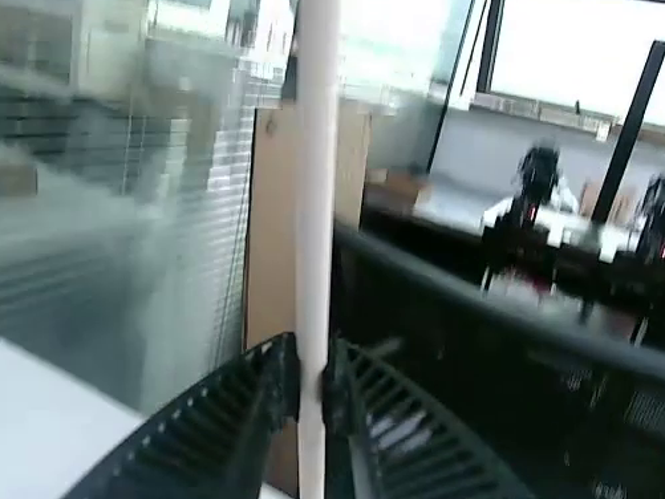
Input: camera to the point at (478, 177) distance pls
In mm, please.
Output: It's 2192 millimetres away.
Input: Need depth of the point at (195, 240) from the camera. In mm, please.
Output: I'd say 1071 millimetres.
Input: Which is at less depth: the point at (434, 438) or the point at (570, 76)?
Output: Should be the point at (434, 438).
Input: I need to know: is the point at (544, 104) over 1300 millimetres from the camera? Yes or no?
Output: yes
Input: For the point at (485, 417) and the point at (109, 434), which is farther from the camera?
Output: The point at (485, 417), I'd say.
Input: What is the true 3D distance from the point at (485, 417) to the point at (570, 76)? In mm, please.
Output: Around 1679 millimetres, point to point.
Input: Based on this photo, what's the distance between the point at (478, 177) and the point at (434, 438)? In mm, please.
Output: About 2180 millimetres.
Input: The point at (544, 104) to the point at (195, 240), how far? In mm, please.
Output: It's about 1457 millimetres.
